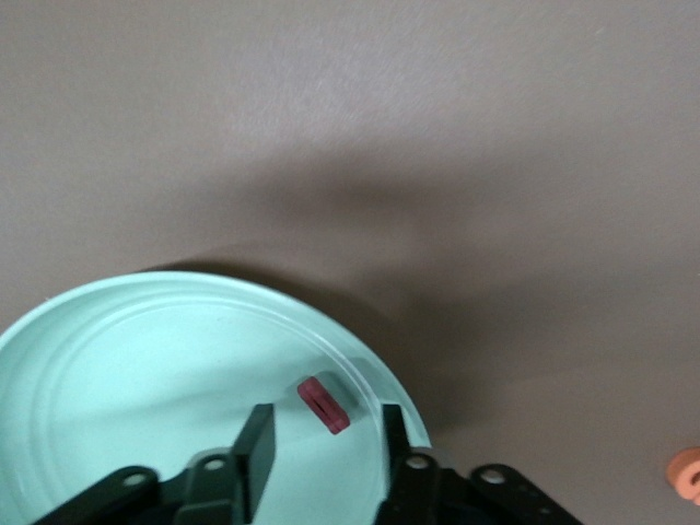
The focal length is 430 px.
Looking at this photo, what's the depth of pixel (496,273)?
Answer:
0.175 m
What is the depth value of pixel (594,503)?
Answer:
0.207 m
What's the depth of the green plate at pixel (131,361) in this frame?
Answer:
0.178 m
